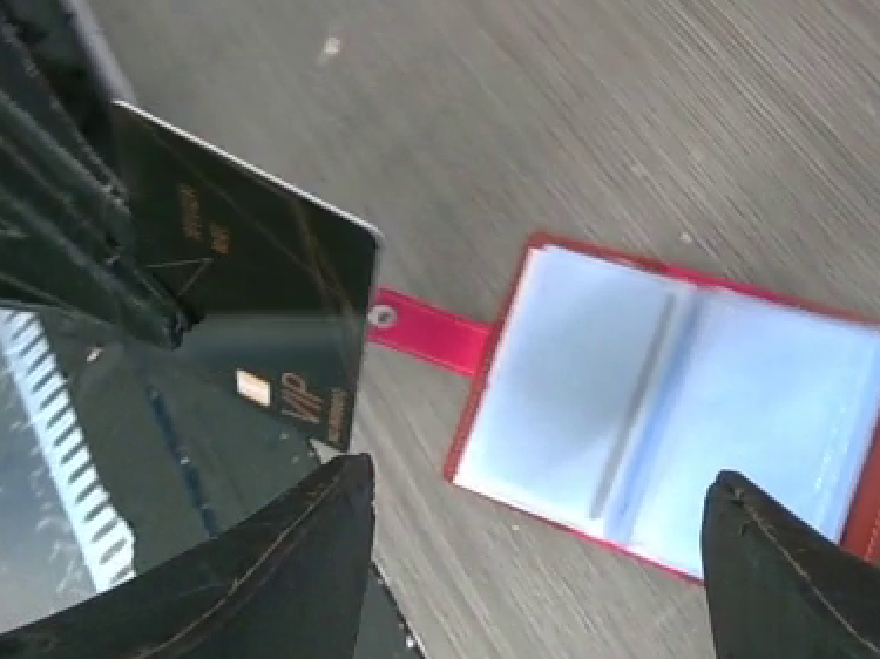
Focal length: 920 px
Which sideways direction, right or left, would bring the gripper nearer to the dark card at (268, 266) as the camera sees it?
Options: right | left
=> left
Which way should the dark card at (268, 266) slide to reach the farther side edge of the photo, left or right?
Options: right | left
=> right
